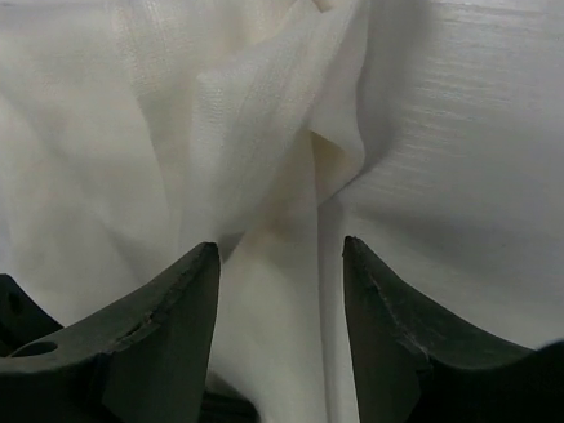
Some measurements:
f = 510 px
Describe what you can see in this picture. A piece of pale, off-white fabric lies loosely folded on a light grey surface, with two dark gripper fingers reaching in from the bottom.
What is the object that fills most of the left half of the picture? It is a piece of off-white cloth with loose folds.
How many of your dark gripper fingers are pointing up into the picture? Two fingers
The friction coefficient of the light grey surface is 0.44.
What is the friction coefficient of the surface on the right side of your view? The friction coefficient of that surface is 0.44.
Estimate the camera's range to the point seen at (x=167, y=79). 16.1 centimeters
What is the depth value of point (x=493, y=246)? 14.2 centimeters
